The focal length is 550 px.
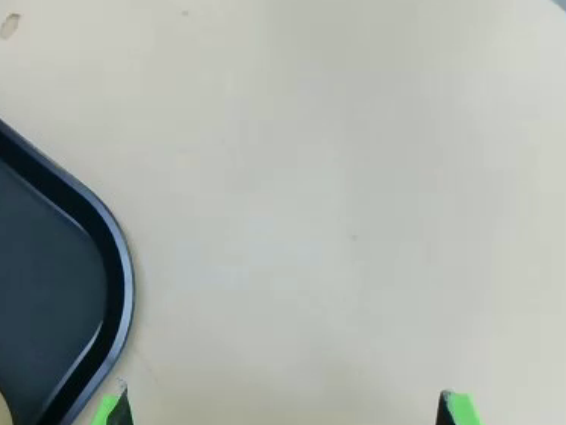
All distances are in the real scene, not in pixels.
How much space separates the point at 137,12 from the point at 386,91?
0.455 feet

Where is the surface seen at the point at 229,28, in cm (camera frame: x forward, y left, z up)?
(28.1, 2.8, 9.8)

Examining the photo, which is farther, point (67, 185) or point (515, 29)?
point (515, 29)

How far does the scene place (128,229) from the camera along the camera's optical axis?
250mm

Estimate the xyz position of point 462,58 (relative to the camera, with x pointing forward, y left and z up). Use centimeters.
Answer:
(29.6, -10.2, 8.9)

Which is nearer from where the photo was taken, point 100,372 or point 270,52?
point 100,372

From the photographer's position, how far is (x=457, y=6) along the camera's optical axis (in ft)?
1.00

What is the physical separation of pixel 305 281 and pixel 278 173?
53 mm

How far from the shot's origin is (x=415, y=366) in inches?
10.00

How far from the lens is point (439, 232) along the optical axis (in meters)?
0.27

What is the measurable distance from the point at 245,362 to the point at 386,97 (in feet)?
0.50

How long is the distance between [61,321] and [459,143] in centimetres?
21.7

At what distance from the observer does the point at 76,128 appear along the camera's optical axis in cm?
25.7

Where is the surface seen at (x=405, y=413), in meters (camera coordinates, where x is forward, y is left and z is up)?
(0.248, -0.059, -0.096)

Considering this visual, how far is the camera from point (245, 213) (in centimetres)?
25.9

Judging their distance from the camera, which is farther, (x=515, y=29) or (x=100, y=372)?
(x=515, y=29)

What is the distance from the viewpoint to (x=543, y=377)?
26.1 cm

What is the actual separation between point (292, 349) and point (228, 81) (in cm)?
13.6

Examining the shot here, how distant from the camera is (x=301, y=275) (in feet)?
0.84

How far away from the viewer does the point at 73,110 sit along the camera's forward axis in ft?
0.85

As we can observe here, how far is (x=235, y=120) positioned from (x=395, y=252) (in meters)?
0.10
